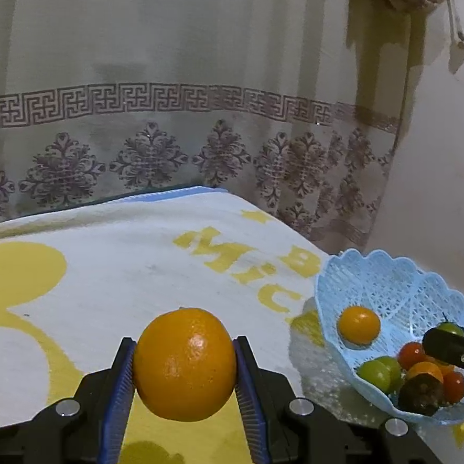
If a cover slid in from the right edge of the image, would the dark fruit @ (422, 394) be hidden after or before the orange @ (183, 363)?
Before.
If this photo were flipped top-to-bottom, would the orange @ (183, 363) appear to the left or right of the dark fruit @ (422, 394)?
Left.
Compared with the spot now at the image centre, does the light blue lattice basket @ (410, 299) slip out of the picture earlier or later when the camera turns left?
Earlier.
